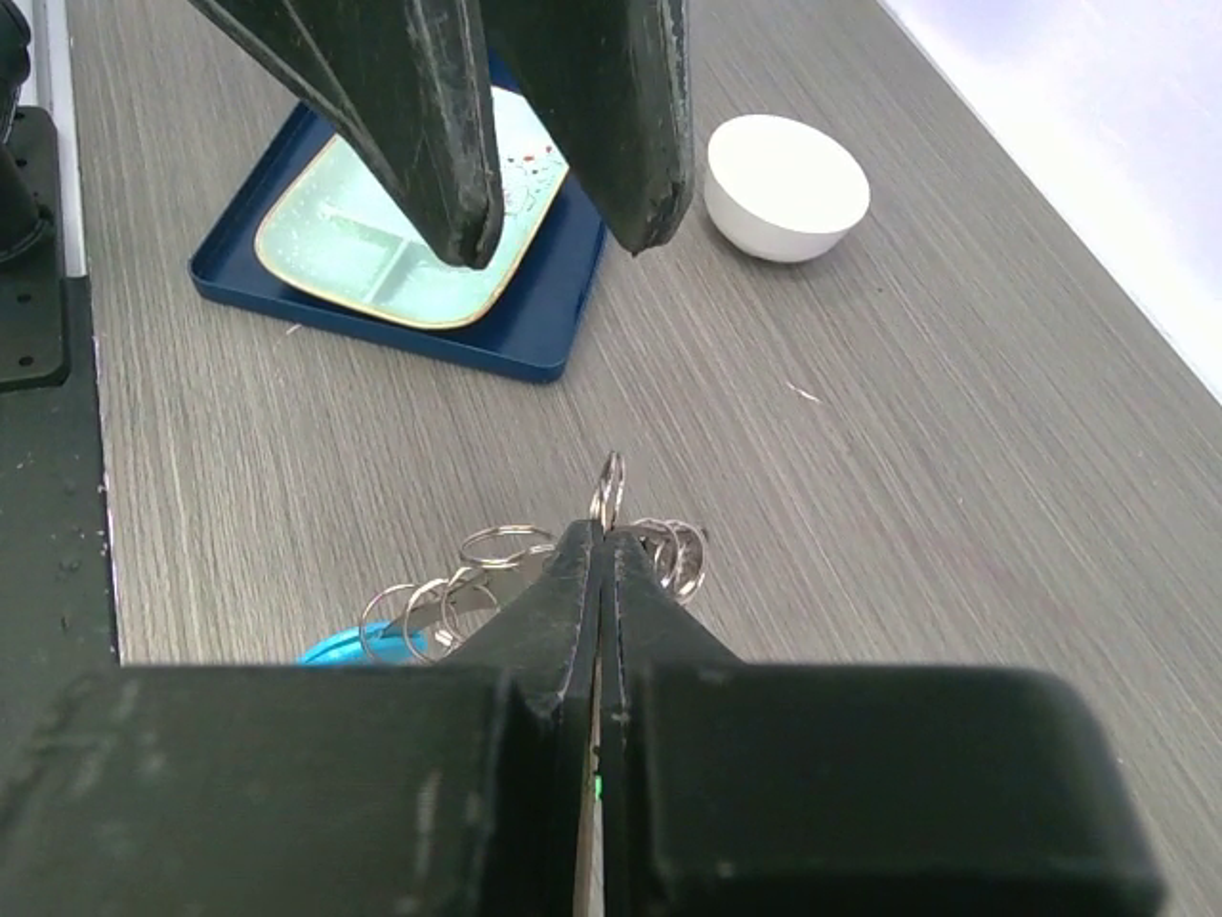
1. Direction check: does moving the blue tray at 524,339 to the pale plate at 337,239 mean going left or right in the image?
Left.
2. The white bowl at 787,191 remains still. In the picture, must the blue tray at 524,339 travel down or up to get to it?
Up.
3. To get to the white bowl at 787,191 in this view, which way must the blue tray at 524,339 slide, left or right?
Right.
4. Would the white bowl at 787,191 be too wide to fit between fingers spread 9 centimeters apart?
Yes.
